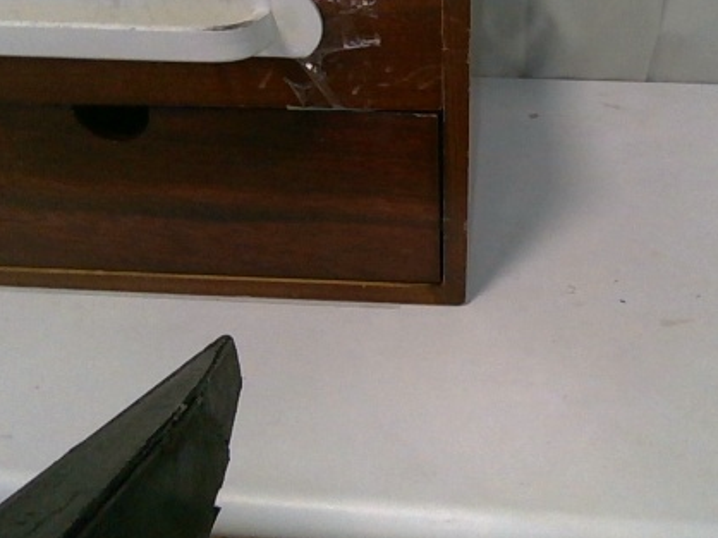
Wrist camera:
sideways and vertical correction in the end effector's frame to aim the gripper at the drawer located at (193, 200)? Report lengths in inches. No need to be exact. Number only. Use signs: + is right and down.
[-6, 4]
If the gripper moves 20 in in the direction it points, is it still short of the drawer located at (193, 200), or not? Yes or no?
no
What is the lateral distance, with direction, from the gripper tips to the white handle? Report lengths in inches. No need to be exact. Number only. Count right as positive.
-7
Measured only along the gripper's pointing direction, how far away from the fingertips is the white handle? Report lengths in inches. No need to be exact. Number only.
9
